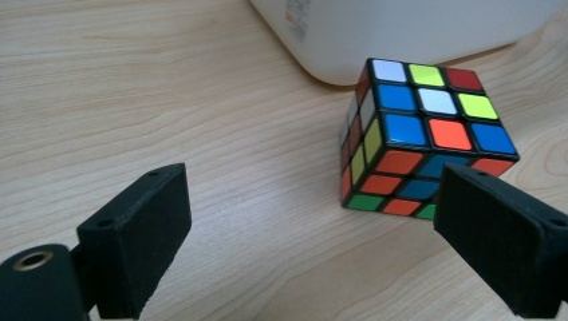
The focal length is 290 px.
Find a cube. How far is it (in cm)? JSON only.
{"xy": [422, 122], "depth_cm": 12.0}
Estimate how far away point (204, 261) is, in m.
0.132
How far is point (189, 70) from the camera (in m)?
0.205
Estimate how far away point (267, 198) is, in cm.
15.4
